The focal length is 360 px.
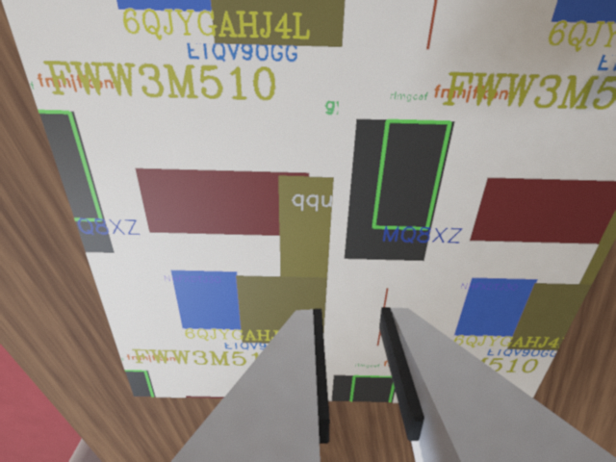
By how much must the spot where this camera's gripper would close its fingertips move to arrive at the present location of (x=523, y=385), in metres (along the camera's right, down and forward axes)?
(0.100, 0.058, 0.099)

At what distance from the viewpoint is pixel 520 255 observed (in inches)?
5.69

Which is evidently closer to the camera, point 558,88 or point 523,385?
point 558,88

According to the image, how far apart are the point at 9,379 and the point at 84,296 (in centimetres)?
137.3

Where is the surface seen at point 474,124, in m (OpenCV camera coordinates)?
(0.055, -0.035, 0.119)

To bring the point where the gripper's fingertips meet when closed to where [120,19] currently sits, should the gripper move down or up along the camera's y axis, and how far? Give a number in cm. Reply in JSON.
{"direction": "up", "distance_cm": 8.2}

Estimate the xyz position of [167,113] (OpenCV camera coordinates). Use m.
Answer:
(-0.046, -0.039, 0.118)

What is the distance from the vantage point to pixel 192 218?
0.14 meters

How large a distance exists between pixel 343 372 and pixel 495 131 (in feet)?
0.42

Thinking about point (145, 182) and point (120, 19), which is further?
point (145, 182)

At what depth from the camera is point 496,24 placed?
0.10 m

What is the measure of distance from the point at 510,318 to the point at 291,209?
111mm

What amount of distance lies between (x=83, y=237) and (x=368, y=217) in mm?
112

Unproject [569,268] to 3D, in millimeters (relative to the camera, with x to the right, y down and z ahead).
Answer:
(107, 15, 147)

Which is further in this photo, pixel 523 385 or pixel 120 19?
pixel 523 385

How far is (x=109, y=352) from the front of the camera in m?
0.17

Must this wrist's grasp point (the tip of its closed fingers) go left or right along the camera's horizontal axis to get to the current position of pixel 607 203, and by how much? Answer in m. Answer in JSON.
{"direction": "right", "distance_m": 0.101}

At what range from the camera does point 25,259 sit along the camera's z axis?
148 mm

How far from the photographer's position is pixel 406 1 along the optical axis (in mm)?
102

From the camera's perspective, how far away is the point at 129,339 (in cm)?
17.0

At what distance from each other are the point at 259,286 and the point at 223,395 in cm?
7.6

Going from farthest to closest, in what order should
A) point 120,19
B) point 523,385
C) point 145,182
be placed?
point 523,385 > point 145,182 > point 120,19

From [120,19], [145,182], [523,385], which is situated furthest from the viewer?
[523,385]

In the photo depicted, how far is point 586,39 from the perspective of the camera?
4.21 inches

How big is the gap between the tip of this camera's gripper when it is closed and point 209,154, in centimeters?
7.6

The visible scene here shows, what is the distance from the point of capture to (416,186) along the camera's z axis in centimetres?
13.0

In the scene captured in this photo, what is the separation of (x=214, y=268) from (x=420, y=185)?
0.288 feet
